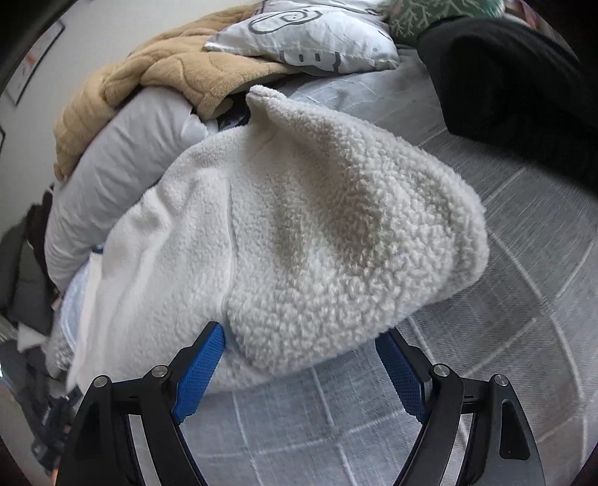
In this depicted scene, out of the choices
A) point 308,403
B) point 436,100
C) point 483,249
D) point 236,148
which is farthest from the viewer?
point 236,148

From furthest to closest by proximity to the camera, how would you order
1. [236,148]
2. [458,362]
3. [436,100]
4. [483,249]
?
[236,148], [436,100], [458,362], [483,249]

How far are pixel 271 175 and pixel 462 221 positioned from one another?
14.4 cm

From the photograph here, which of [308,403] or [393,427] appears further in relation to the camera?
[308,403]

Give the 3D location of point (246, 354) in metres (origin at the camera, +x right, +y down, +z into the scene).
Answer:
(-0.027, 0.046, 0.106)

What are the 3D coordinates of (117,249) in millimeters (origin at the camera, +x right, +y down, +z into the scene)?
(-284, -19, 274)

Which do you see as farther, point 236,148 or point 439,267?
point 236,148

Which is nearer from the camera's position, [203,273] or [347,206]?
[347,206]

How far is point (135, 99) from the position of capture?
0.276 metres

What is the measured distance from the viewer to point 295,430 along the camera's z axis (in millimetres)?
122

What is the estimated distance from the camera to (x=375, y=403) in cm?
11.5

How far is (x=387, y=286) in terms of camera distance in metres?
0.085

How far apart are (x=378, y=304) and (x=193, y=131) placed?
14.57 inches

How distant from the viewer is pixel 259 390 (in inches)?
5.80

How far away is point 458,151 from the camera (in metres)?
0.125

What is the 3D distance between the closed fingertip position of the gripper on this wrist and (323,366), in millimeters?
38

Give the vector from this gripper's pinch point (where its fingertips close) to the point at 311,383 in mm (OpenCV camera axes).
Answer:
(6, 45, 9)

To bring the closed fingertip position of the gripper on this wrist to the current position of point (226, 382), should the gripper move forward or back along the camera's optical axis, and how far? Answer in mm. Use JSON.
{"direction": "back", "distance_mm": 20}

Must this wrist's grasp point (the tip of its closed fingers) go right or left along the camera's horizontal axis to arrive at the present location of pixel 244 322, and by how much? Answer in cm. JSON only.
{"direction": "left", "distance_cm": 2.8}

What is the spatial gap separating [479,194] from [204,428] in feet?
0.886

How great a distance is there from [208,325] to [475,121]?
0.195 meters

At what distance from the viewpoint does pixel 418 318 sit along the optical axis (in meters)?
0.122

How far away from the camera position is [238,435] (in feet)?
0.433

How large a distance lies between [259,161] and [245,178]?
0.072 ft

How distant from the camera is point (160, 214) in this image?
0.254 metres

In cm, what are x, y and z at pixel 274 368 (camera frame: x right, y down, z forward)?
(-1.2, 5.0, 10.0)

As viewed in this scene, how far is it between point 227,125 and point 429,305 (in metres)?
0.469
